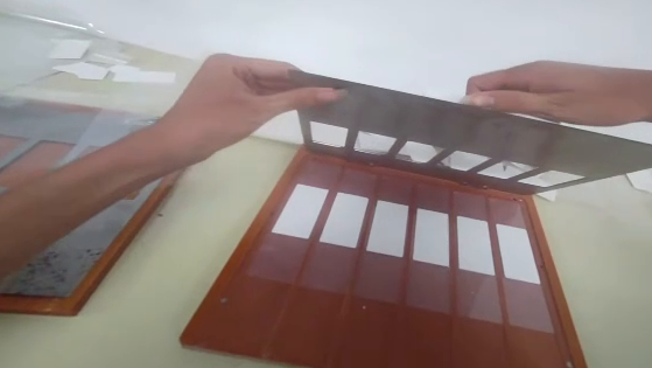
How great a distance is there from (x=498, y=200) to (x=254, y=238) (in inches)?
11.25

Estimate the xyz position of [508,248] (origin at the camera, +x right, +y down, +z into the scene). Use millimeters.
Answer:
(192, 90, 397)

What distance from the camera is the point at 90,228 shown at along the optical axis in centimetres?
37.3

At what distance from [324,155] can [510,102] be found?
276 mm

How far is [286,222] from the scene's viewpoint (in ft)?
1.29

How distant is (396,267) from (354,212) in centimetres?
8.2

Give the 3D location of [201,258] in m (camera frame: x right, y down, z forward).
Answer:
(-0.103, 0.079, 0.364)

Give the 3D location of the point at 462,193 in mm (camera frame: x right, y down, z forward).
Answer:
(167, 17, 450)

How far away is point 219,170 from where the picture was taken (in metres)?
0.45

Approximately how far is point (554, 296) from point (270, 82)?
364mm

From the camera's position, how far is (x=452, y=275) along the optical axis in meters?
0.37

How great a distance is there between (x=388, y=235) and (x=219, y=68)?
0.27 meters

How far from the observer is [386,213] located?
414 millimetres

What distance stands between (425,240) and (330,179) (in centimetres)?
13.6

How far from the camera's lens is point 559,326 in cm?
34.3

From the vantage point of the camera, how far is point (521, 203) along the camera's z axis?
44.7 cm

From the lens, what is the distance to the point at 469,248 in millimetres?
393

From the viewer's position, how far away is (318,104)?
0.814 feet
